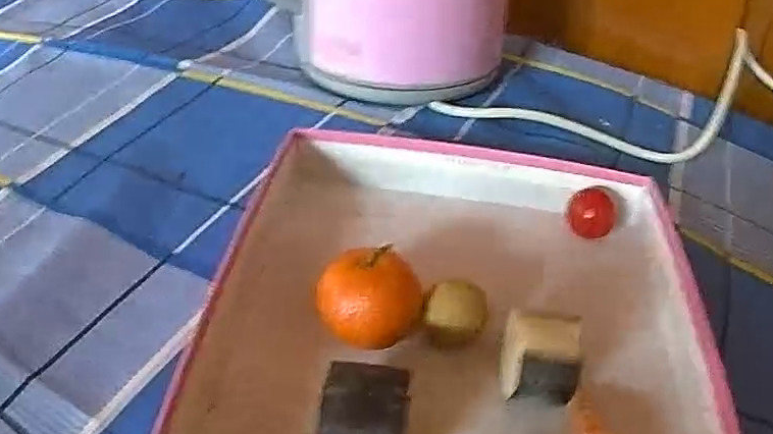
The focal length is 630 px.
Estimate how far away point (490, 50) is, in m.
0.392
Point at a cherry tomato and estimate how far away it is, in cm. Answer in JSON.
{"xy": [593, 215], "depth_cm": 29.2}
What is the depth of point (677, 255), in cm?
25.5
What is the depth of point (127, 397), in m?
0.221
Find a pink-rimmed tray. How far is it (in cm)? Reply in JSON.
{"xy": [173, 427], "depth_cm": 18.7}
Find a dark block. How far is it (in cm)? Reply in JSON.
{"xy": [363, 417], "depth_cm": 18.3}
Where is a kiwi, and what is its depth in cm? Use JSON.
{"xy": [455, 313], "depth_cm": 23.4}
